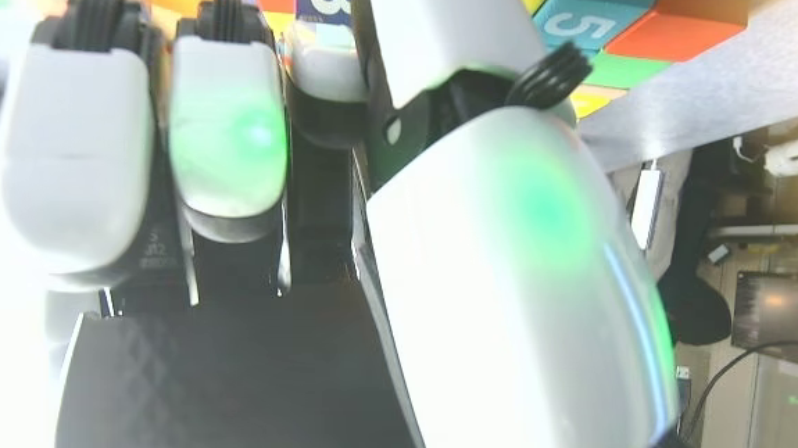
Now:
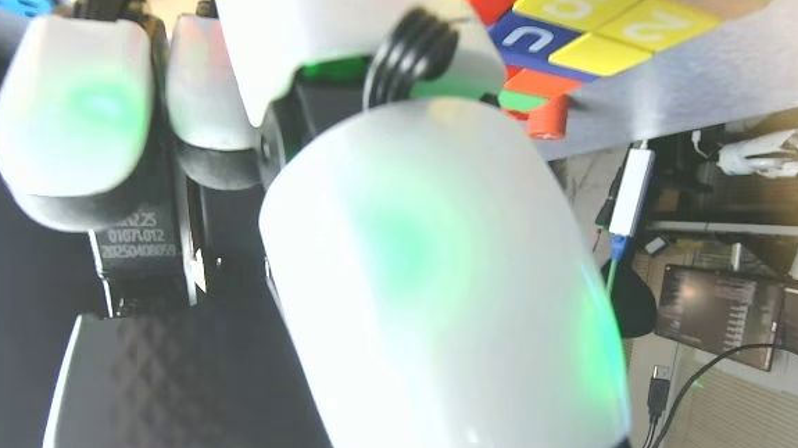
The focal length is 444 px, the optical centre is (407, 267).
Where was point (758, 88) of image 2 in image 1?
[720, 115]
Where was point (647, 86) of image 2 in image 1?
[627, 122]
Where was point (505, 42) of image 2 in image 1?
hidden
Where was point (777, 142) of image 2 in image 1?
out of view
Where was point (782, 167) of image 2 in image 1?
out of view
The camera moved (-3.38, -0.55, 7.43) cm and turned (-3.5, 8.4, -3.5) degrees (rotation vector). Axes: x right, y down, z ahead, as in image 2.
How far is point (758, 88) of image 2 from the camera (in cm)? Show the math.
Same point in image 1: (720, 115)
Lens distortion: too large to triangulate
Depth ~ 27.9 cm
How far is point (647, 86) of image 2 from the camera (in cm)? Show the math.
Same point in image 1: (627, 122)
Lens distortion: small
With the camera's turn undone = (627, 122) rotated by (3.5, -8.4, 3.5) degrees = (563, 112)
Shift in x = 563 - 647 = -84 px
Pixels from centre = 563 - 407 = 156 px
Depth = (focal length * move right - pixels from centre * move ahead) / shift = (444 * (-3.38) - 156 * 7.43) / (-84) = (-1500.72 - 1159.08) / (-84) = -2659.8 / (-84) = 31.7 cm
